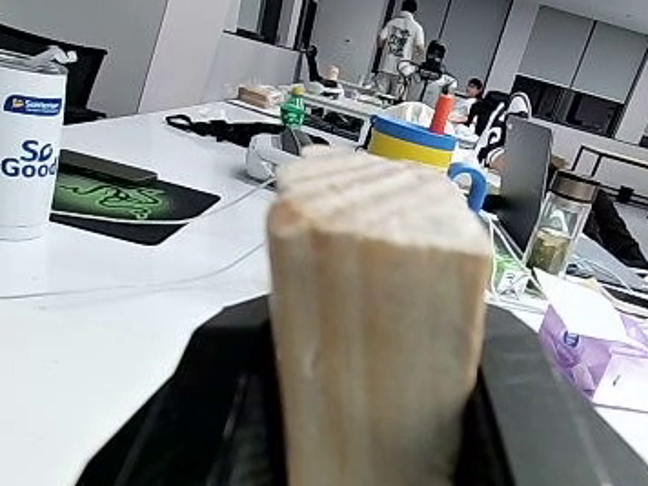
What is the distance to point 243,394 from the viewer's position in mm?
61

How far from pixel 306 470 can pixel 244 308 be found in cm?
2.3

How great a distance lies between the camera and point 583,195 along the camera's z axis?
0.764 metres

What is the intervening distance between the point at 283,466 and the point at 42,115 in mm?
547

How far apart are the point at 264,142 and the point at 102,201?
0.367m

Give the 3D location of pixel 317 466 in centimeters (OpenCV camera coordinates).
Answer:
(-0.1, 2.9, 7.0)

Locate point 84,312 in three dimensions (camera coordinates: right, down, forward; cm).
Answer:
(-19.6, 5.8, 46.6)

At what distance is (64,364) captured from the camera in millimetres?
395

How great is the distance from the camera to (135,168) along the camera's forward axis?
35.09 inches

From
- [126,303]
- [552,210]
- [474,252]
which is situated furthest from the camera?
[552,210]

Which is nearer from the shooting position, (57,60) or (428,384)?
(428,384)

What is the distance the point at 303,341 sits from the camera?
0.211 ft

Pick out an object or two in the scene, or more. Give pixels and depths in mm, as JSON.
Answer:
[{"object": "wooden leg", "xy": [377, 375], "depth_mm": 65}]

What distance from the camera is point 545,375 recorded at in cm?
6.3

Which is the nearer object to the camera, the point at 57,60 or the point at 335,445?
the point at 335,445

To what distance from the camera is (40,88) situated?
525mm

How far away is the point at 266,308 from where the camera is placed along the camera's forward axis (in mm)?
75
